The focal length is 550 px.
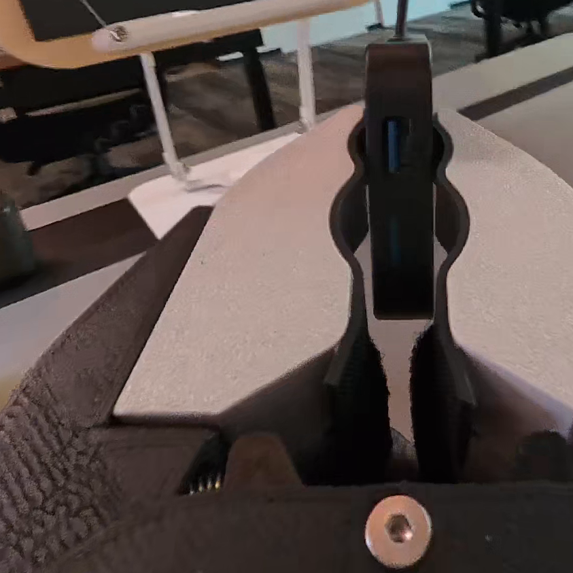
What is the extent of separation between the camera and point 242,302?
83mm

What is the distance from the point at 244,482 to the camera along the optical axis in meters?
0.065

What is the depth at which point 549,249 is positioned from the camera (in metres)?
0.079

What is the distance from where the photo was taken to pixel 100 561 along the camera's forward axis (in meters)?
0.059

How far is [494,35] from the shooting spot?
94.32 inches

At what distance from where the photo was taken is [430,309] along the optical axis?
11.7 cm

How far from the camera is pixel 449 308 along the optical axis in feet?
0.248

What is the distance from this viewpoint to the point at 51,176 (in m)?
2.972

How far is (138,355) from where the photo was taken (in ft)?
0.261
